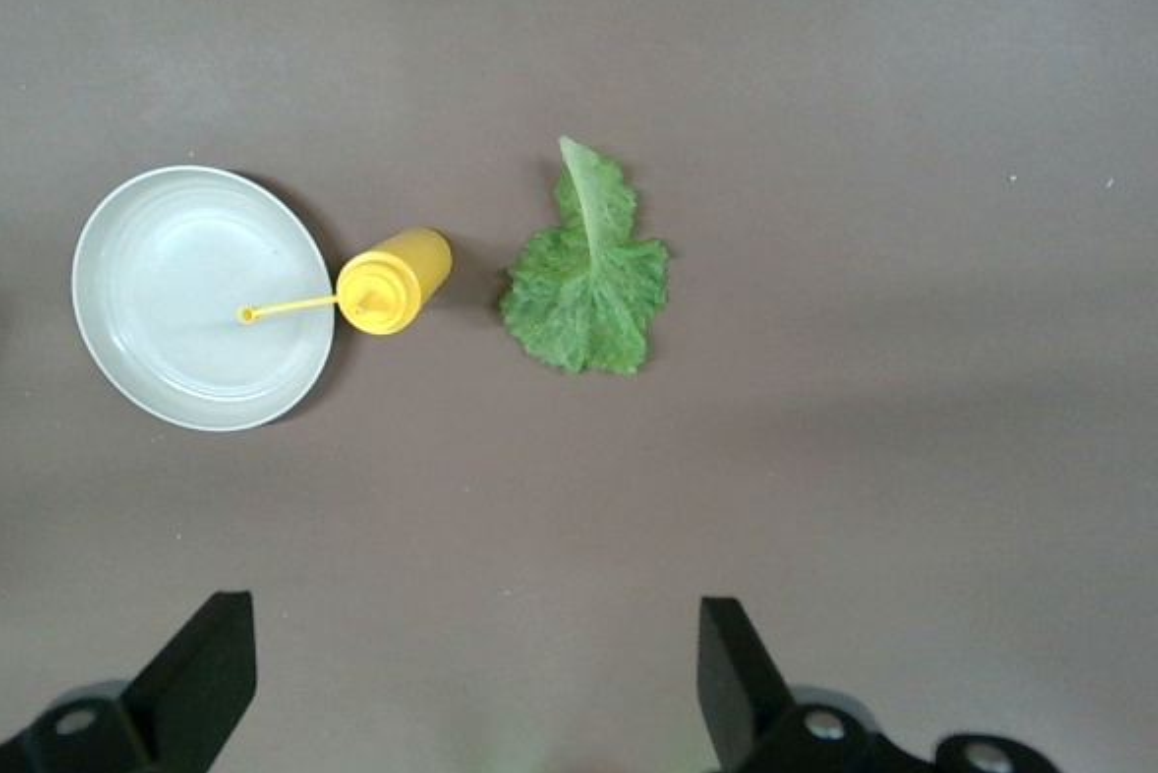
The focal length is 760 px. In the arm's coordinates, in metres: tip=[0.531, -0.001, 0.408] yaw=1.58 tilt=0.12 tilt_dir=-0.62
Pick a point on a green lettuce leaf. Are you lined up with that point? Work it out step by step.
Green lettuce leaf: pixel (582, 296)
Going straight down, the gripper lands at: (552, 304)
Gap right in the image ≈ 0.022 m
Gap up in the image ≈ 0.007 m
Image right, in the arm's axes = (cos(yaw), sin(yaw)) = (cos(1.58), sin(1.58)) = (-0.009, 1.000)
Image up, in the arm's axes = (-sin(yaw), cos(yaw)) = (-1.000, -0.009)
Move = gap right × image right + gap up × image up = 0.022 × (-0.009, 1.000) + 0.007 × (-1.000, -0.009) = (-0.007, 0.022) m
New position = tip + move = (0.531, -0.001) + (-0.007, 0.022) = (0.524, 0.021) m
Length of the move = √((-0.007)² + 0.022²) = 0.023 m
Lined up (within 0.02 m)? 0.023 ≥ 0.02, so no
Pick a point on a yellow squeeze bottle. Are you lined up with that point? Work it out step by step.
Yellow squeeze bottle: pixel (386, 284)
Going straight down, the gripper lands at: (552, 304)
Gap right in the image ≈ -0.085 m
Gap up in the image ≈ 0.035 m
Image right, in the arm's axes = (cos(yaw), sin(yaw)) = (cos(1.58), sin(1.58)) = (-0.009, 1.000)
Image up, in the arm's axes = (-sin(yaw), cos(yaw)) = (-1.000, -0.009)
Move = gap right × image right + gap up × image up = -0.085 × (-0.009, 1.000) + 0.035 × (-1.000, -0.009) = (-0.034, -0.085) m
New position = tip + move = (0.531, -0.001) + (-0.034, -0.085) = (0.497, -0.086) m
Length of the move = √((-0.034)² + (-0.085)²) = 0.092 m
Lined up (within 0.02 m)? 0.092 ≥ 0.02, so no
